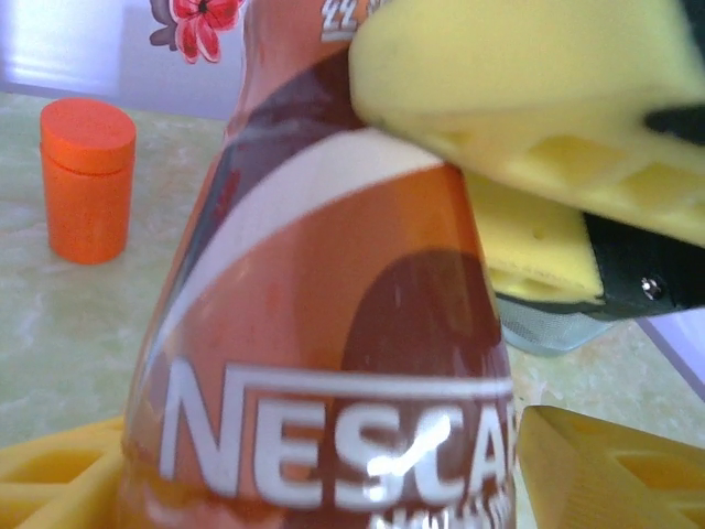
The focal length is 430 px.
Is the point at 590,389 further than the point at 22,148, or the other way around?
the point at 590,389

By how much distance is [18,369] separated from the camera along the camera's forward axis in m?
0.259

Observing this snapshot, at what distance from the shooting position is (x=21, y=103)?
392mm

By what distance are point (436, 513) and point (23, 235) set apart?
1.203 feet

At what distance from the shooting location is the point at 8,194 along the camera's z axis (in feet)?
1.081

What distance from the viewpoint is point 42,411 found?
25.0cm

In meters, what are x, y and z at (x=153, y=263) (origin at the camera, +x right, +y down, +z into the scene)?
(-0.159, 0.000, 0.346)

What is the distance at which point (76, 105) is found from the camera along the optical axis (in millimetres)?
266

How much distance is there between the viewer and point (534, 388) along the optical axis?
44.3cm

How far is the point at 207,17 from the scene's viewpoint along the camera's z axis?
43.7cm

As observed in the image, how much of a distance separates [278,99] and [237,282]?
30 mm

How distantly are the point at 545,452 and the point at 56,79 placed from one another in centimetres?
52.0

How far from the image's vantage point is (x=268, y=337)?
5.1 cm

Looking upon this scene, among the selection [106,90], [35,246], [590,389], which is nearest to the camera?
[35,246]

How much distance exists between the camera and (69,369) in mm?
271

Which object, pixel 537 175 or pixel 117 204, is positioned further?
pixel 117 204

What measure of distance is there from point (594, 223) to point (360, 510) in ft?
0.275

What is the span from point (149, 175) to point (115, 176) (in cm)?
13.9

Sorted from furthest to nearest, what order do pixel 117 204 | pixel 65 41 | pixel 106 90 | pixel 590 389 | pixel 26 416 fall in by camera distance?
1. pixel 590 389
2. pixel 106 90
3. pixel 65 41
4. pixel 117 204
5. pixel 26 416

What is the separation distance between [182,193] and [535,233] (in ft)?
1.228

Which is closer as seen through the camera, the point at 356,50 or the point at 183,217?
the point at 356,50

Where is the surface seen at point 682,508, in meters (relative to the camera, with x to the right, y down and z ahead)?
(0.047, 0.035, 0.061)

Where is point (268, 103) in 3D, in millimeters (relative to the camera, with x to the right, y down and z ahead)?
(-13, -24, 66)
